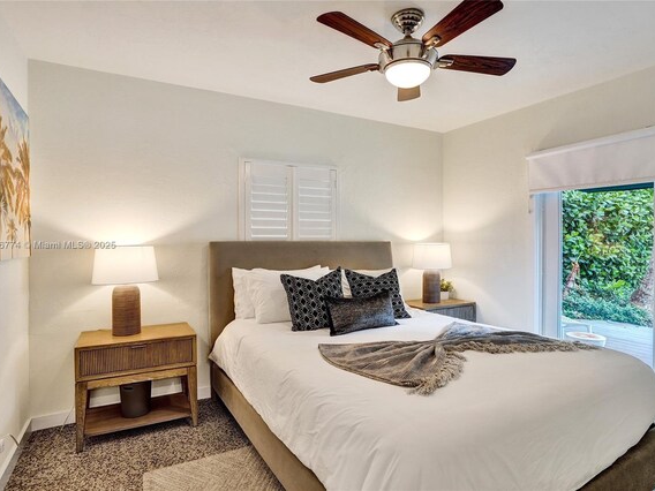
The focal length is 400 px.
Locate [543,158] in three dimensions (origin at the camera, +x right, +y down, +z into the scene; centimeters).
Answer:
(194, -78, 353)

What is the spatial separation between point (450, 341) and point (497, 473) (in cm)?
100

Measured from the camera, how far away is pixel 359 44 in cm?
256

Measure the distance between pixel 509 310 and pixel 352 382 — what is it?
276 centimetres

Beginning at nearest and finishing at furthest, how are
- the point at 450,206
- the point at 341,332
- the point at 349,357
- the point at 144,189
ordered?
the point at 349,357 → the point at 341,332 → the point at 144,189 → the point at 450,206

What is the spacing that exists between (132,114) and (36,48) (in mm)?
672

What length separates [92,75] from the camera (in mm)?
3017

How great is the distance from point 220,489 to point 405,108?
3.39m

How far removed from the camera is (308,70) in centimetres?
297

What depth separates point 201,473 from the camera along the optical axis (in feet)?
7.63

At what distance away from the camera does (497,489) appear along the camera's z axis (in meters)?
1.28

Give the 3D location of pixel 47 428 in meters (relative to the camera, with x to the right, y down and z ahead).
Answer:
(-1.99, 1.30, 2.89)

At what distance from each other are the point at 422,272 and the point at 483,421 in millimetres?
3201

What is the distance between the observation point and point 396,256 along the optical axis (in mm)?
4385

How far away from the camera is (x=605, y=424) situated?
5.59 feet

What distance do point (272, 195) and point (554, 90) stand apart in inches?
101

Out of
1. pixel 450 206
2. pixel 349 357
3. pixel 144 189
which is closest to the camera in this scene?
pixel 349 357

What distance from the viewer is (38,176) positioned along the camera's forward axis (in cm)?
286

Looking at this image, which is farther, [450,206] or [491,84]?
[450,206]

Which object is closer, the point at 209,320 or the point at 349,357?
the point at 349,357

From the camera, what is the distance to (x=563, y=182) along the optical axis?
11.1 feet

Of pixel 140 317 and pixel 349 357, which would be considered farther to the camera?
pixel 140 317

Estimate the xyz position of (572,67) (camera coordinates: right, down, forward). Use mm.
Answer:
(1785, -1297, 2858)
